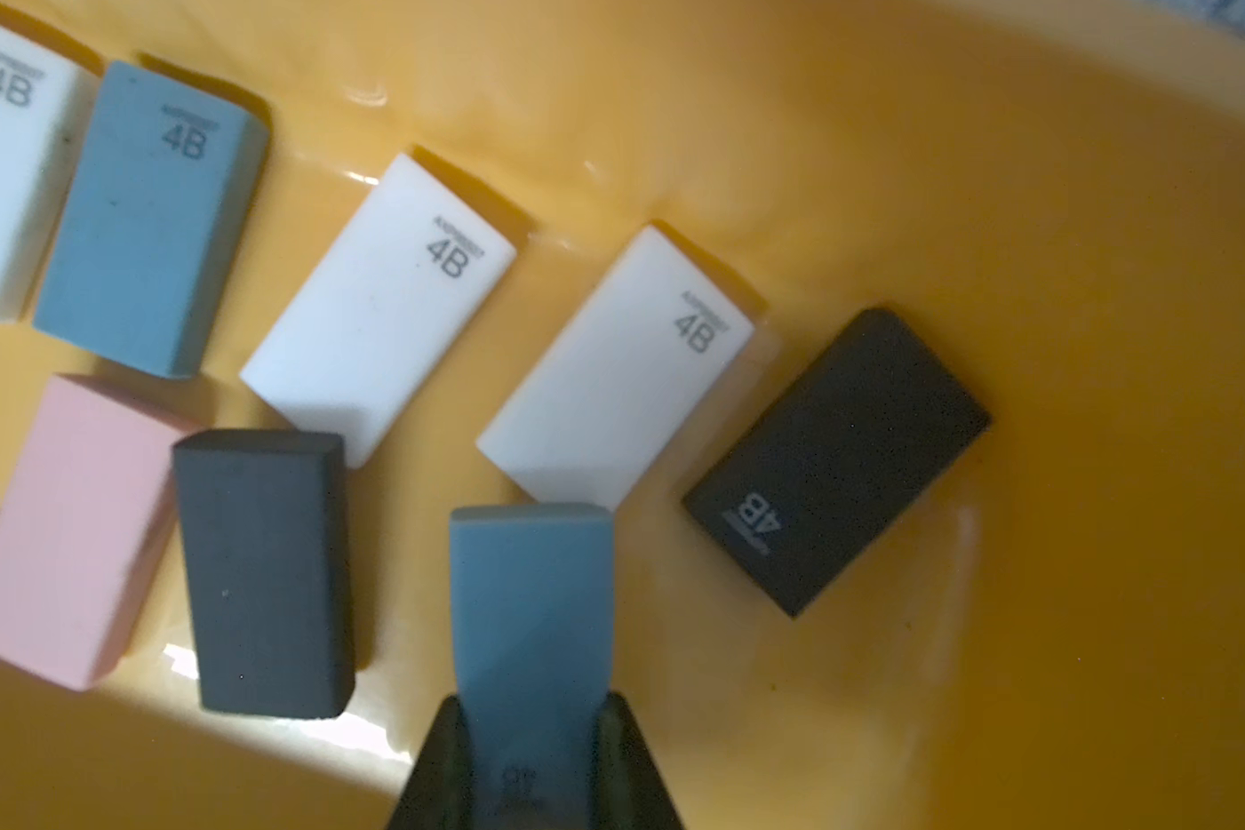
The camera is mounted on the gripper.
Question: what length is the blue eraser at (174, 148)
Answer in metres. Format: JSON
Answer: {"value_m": 0.044}

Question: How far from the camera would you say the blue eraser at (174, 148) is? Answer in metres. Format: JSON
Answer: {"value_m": 0.097}

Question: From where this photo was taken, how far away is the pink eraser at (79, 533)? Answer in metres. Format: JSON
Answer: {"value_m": 0.100}

